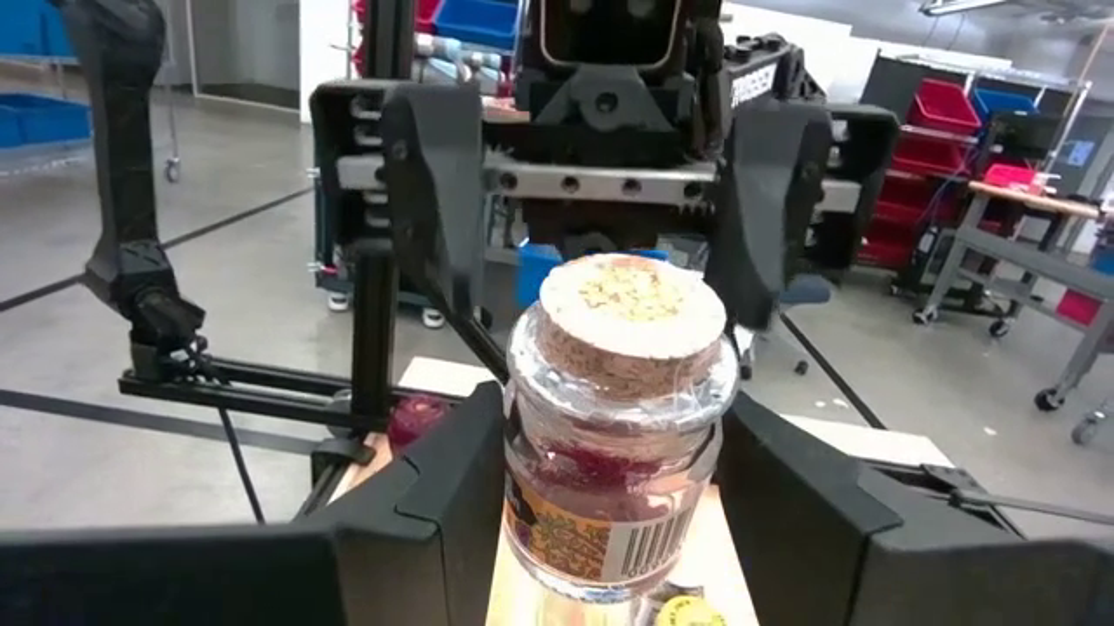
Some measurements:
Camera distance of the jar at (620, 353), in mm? 84 mm
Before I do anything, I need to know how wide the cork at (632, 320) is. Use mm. 29 mm
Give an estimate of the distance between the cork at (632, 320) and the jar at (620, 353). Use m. 0.009 m
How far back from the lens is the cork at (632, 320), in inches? 3.6 in
